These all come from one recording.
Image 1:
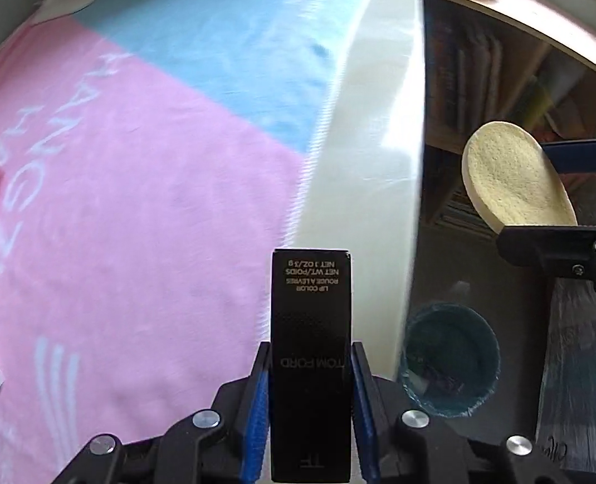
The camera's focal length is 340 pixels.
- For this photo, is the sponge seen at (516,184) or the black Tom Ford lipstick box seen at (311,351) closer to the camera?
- the black Tom Ford lipstick box
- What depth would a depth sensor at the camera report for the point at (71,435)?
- about 5.6 inches
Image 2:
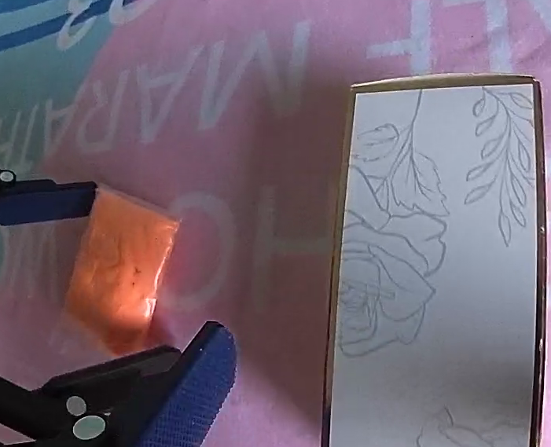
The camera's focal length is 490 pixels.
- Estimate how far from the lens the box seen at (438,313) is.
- about 3.7 inches
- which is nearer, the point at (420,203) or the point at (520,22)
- the point at (420,203)
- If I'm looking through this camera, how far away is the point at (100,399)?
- about 5.9 inches
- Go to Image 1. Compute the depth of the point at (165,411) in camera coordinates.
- about 6.1 inches
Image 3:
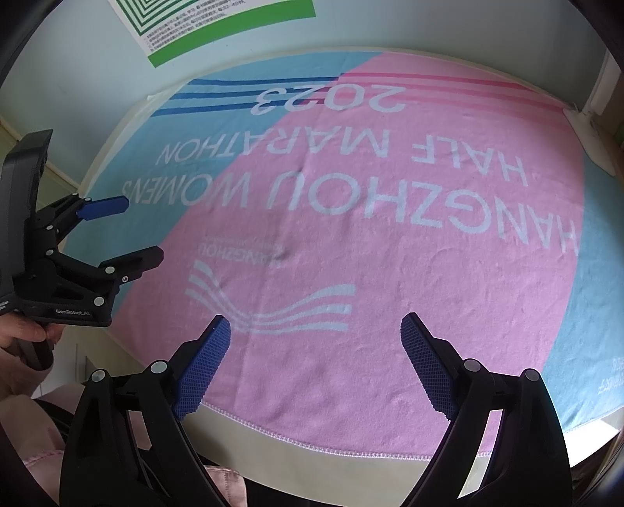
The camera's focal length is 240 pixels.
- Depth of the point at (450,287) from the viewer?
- about 6.8 inches
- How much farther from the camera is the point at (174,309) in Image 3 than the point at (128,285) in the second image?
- 1.3 inches
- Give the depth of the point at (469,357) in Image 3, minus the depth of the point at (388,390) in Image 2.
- 2.1 inches
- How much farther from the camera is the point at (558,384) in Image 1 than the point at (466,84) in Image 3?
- 15.5 inches
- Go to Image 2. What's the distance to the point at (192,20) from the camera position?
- about 9.1 inches
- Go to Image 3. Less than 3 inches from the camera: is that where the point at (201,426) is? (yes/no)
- no
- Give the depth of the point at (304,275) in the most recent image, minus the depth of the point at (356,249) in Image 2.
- 3.8 inches
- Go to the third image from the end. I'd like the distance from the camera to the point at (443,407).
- about 25.4 inches
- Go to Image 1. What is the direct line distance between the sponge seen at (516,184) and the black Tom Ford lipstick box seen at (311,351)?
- about 4.7 inches
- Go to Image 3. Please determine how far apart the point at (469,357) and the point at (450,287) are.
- about 2.4 inches
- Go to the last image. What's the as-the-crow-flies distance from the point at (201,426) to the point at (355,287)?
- about 8.1 inches
